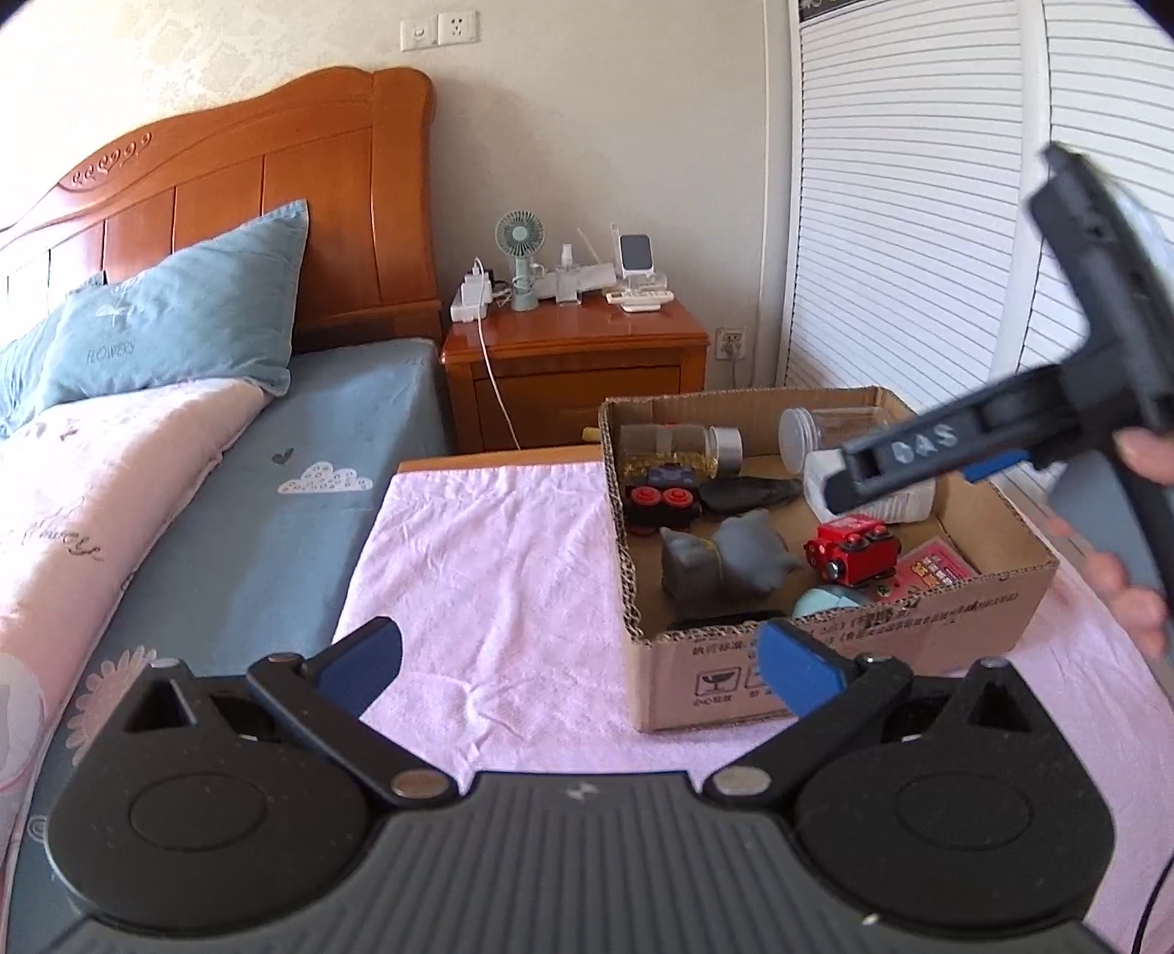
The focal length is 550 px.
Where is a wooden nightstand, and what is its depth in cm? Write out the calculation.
Location: (580, 366)
Opposite edges: (449, 390), (707, 349)
Span in the image = √((707 − 449)² + (390 − 349)²) = 261 px
True span ≈ 47.7 cm
Distance from the camera = focal length × true span ÷ span in the image = 550 × 47.7 ÷ 261 = 100.5 cm
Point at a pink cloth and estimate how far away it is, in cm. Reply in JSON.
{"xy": [484, 572], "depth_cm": 37.0}
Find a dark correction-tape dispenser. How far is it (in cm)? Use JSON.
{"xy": [748, 493], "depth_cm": 38.7}
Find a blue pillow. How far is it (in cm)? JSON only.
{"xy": [184, 322], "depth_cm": 75.7}
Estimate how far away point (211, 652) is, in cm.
40.3
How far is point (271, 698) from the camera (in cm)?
7.5
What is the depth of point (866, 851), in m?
0.04
